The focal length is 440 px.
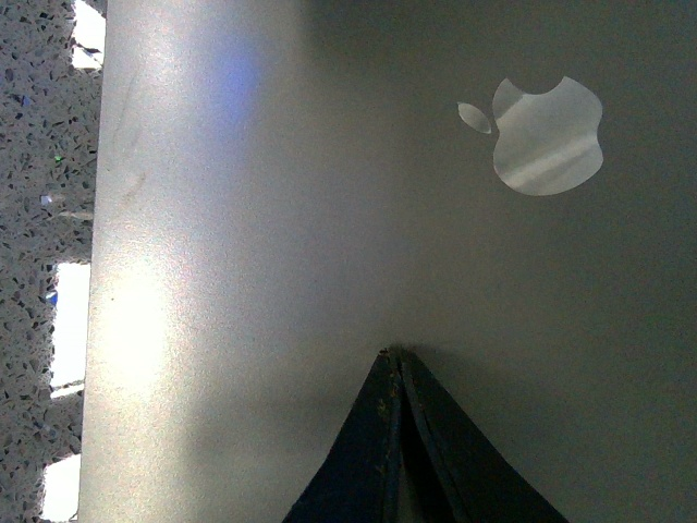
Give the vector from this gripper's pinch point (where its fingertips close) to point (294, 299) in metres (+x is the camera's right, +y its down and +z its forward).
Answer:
(-0.021, -0.015, 0.001)

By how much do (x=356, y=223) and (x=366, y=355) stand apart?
0.031 metres

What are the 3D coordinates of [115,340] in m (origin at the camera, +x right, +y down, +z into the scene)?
(-0.054, 0.017, 0.100)

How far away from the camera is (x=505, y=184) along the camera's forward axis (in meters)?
0.104

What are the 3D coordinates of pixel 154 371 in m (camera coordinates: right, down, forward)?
(-0.045, 0.024, 0.100)

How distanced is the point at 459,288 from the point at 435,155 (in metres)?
0.032

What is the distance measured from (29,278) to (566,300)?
13.1 cm

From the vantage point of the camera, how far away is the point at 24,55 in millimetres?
110

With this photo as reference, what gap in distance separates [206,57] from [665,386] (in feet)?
0.442

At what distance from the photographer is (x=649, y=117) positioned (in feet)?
0.347

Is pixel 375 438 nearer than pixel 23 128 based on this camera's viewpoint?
Yes

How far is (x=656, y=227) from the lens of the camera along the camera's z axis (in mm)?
104

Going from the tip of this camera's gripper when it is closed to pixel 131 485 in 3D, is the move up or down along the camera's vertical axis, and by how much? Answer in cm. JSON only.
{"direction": "down", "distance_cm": 2.8}

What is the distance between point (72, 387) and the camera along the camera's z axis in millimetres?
103

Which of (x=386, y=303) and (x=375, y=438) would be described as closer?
(x=375, y=438)

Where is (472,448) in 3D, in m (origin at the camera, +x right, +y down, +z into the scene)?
(0.020, 0.029, 0.069)

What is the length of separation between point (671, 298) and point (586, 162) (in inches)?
1.52

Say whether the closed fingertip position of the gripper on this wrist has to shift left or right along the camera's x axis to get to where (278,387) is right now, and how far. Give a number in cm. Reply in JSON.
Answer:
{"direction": "left", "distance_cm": 2.4}

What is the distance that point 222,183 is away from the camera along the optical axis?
101 millimetres

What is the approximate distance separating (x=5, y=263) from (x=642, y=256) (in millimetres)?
156

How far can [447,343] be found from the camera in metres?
0.103

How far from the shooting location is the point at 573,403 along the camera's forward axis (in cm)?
10.3

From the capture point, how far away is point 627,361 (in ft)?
0.340

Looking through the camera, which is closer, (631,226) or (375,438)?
(375,438)

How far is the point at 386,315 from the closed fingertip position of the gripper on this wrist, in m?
0.011
